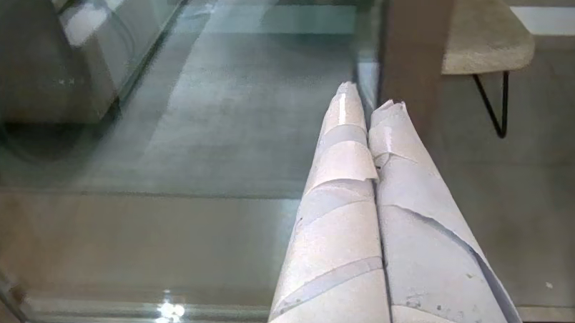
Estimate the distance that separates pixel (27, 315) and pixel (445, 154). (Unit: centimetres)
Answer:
130.2cm.
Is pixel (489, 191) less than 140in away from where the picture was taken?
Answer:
Yes.
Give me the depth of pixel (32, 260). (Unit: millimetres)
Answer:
968mm.
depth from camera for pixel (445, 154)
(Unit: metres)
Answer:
1.584m.
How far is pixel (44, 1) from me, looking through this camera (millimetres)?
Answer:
574mm.
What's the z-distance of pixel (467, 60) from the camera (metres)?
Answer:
1.459m.
